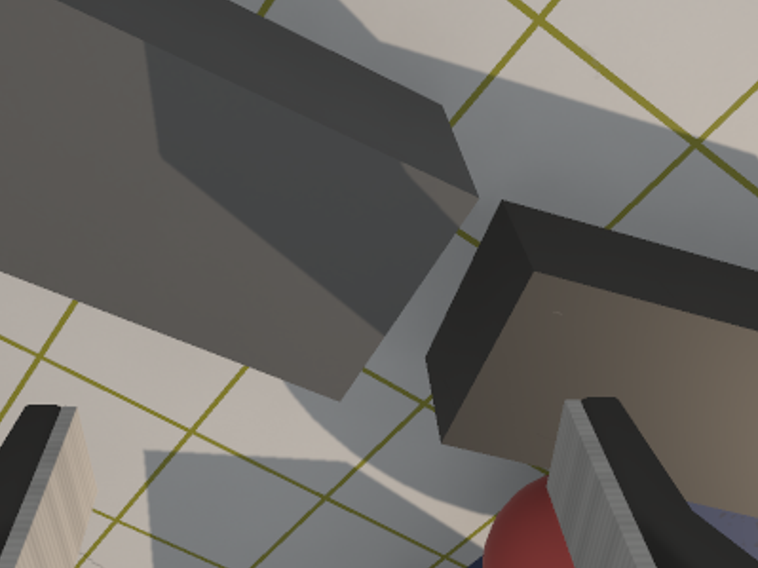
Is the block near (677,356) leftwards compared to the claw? no
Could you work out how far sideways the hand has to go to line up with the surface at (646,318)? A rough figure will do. right 2 in
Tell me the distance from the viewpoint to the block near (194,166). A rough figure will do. 3 in
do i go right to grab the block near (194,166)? no
